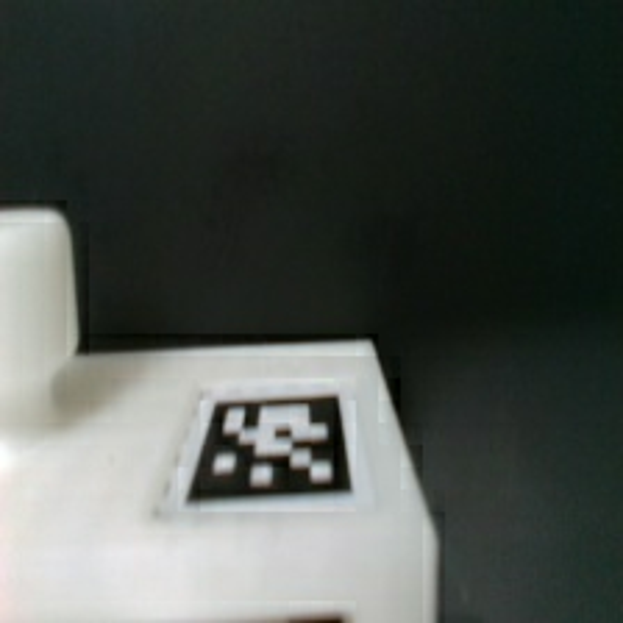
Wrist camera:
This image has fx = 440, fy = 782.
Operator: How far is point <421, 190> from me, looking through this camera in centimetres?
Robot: around 8.8 centimeters
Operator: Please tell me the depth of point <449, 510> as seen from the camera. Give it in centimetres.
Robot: around 9.9 centimeters
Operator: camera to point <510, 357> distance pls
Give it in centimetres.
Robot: around 9.4 centimeters
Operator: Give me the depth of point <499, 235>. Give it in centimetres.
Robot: around 9.0 centimeters
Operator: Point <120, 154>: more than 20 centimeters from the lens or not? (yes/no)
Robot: no
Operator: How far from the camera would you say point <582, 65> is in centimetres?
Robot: around 8.5 centimeters
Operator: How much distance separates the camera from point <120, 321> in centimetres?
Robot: around 9.1 centimeters
